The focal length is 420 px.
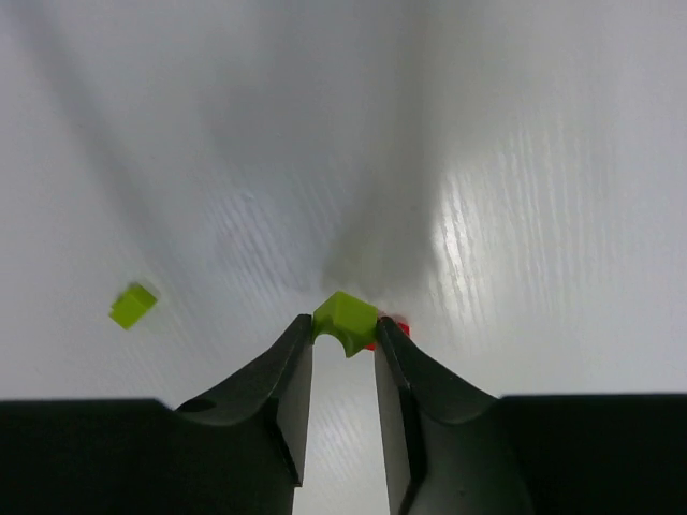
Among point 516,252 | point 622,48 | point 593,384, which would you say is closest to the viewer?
point 622,48

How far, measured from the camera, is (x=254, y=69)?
0.423 ft

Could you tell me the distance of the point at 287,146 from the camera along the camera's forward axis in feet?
0.45

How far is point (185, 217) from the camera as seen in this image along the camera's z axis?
15.2 centimetres

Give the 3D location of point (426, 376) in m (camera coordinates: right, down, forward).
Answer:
(0.016, 0.024, 0.090)

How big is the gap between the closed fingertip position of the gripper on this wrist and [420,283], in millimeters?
32

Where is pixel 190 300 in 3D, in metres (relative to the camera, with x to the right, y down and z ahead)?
(-0.064, 0.015, 0.168)

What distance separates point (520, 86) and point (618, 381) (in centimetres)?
12.4

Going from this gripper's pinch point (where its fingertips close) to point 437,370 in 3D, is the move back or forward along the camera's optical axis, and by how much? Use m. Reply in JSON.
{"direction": "back", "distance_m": 0.055}

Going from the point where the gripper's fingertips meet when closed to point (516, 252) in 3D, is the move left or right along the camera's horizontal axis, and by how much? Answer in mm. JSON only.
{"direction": "right", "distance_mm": 61}

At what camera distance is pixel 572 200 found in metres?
0.14

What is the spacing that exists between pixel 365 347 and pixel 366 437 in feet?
0.22

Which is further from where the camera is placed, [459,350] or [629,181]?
[459,350]

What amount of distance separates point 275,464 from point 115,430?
43 mm

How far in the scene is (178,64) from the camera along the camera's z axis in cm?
13.0

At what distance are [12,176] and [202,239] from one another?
0.233 ft

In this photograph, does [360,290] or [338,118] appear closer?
[338,118]

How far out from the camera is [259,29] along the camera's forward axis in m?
0.12

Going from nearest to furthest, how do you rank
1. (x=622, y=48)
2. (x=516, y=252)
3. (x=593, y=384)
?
(x=622, y=48), (x=516, y=252), (x=593, y=384)

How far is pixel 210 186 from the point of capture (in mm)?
146

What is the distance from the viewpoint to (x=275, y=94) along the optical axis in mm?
132

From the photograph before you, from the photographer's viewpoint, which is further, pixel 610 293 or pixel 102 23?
pixel 610 293

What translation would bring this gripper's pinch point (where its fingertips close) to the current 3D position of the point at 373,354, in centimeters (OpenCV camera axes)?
(1.2, 1.6, 2.4)

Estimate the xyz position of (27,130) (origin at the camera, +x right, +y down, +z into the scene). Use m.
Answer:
(-0.111, -0.045, 0.143)

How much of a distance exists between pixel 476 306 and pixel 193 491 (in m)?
0.13

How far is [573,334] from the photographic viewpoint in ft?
0.53

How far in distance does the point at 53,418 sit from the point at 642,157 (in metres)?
0.16
